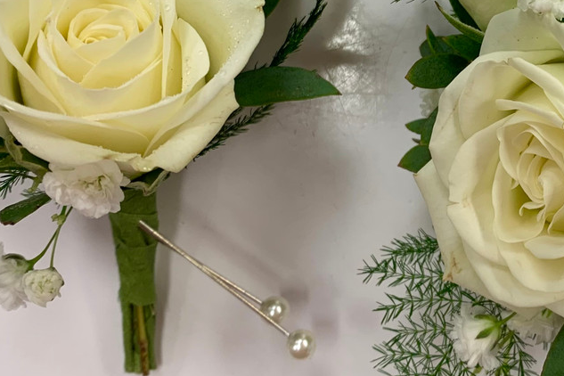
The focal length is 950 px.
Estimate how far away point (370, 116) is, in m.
0.214
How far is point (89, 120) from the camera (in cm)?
15.0
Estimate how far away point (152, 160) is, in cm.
15.5
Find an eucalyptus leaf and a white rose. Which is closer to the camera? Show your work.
Eucalyptus leaf: at (281, 85), depth: about 18.3 cm
White rose: at (539, 175), depth: about 15.7 cm
Comparison: 15.7 < 18.3
Answer: white rose
